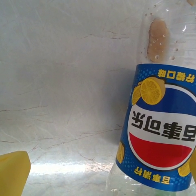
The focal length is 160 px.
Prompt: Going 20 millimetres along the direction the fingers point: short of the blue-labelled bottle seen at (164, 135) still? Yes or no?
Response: no

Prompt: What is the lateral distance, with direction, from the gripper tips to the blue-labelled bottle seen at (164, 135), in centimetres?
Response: Roughly 3.3 centimetres right.

